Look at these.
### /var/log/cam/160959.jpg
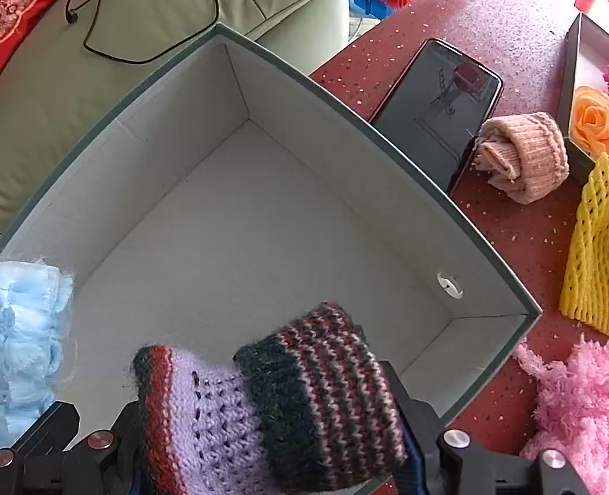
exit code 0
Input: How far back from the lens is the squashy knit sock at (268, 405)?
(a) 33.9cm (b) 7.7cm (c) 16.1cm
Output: b
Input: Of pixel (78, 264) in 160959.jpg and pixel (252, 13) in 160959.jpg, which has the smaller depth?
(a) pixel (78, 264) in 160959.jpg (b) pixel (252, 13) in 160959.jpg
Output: a
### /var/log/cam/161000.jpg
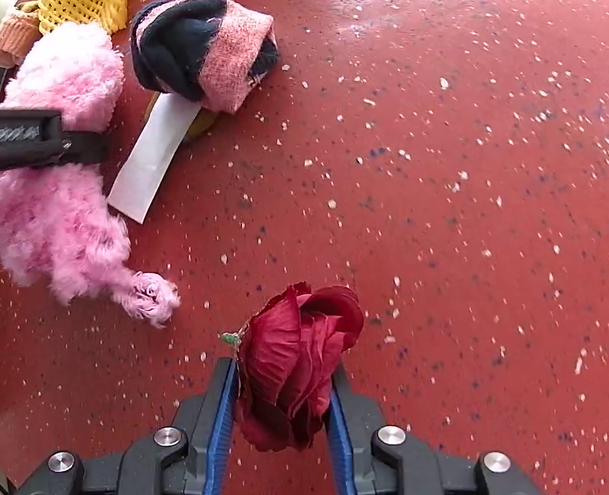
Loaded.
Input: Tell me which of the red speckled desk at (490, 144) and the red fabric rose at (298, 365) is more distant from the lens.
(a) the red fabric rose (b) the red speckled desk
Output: b
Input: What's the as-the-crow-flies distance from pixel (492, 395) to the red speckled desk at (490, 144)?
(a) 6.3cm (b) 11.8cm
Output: b
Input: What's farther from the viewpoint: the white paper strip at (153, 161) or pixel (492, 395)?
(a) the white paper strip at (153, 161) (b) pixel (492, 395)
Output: a
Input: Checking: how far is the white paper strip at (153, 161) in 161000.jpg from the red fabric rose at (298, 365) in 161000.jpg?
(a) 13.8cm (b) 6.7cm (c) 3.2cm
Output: a
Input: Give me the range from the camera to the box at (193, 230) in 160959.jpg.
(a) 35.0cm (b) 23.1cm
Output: b
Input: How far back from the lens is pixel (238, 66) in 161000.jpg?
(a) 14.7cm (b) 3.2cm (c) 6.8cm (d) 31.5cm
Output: a
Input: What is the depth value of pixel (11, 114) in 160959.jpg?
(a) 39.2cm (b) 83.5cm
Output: a
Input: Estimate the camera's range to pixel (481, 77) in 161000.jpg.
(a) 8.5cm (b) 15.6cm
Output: b
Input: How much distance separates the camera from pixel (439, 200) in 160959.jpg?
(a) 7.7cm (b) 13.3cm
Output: b
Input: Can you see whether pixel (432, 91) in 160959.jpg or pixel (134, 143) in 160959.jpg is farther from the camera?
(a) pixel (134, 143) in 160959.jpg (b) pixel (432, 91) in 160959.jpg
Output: b
